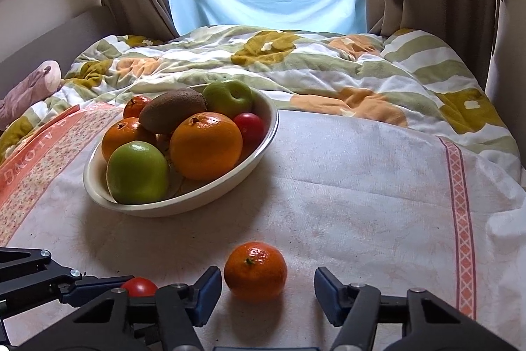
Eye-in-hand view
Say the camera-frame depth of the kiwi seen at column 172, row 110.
Around 219 millimetres.
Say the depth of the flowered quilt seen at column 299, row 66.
Around 713 millimetres.
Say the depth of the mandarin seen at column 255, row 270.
Around 146 millimetres.
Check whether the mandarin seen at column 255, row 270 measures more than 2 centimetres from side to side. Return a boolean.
true
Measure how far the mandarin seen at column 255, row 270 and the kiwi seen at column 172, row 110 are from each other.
I'd say 158 millimetres.
